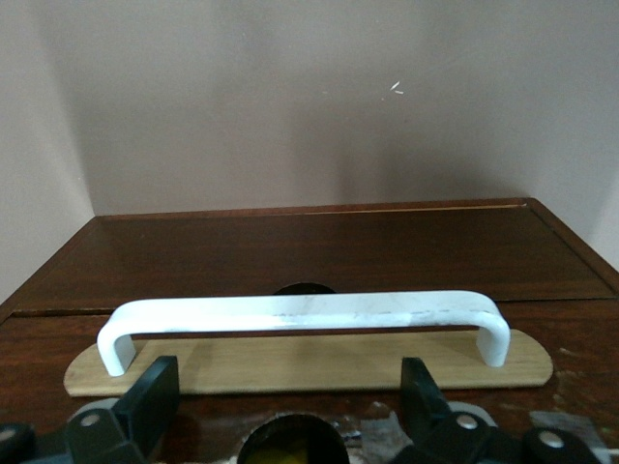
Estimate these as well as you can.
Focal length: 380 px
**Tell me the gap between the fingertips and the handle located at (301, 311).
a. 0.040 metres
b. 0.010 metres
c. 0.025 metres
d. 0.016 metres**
a. 0.040 metres

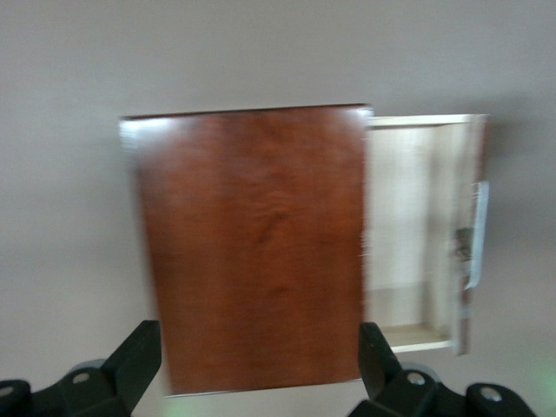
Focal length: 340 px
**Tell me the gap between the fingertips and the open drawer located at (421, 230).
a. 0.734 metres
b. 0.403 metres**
b. 0.403 metres

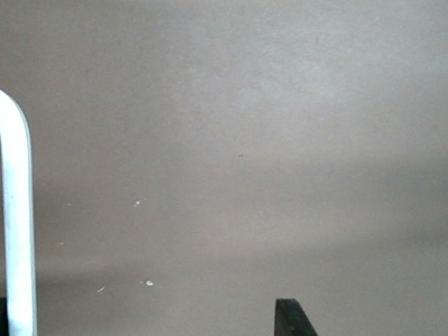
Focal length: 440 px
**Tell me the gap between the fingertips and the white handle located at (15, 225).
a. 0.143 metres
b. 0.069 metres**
b. 0.069 metres

